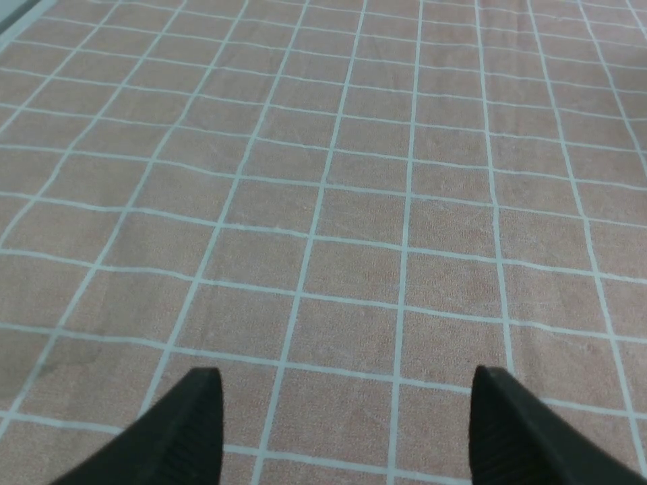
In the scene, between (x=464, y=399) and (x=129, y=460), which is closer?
(x=129, y=460)

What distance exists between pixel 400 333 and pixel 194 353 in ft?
0.285

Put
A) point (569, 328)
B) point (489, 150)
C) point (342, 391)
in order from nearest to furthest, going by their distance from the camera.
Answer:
point (342, 391) < point (569, 328) < point (489, 150)

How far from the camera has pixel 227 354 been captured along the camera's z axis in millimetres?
247

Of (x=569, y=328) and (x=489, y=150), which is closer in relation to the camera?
(x=569, y=328)

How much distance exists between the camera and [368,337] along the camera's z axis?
25.8cm

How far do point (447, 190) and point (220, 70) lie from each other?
0.589ft

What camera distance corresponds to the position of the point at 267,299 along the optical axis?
0.885ft

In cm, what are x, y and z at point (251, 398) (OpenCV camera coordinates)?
(-2.8, 6.0, 23.3)

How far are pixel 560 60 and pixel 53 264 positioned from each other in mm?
373

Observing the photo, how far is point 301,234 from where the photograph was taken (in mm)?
301

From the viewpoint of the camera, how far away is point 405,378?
245mm

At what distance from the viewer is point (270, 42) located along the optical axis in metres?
0.443

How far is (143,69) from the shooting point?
0.404 metres

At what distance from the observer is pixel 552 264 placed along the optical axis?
297 millimetres

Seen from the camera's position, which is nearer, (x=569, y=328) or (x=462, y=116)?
(x=569, y=328)

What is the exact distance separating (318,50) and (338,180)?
147 millimetres

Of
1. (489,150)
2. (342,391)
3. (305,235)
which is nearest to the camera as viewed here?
(342,391)

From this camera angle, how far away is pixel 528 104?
40.3cm

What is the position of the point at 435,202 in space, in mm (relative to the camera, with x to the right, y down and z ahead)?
(60, -21, 325)

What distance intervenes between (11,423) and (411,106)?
11.22 inches

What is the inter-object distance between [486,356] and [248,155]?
17.3cm

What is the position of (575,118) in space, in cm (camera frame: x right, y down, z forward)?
(16.3, -8.0, 39.4)
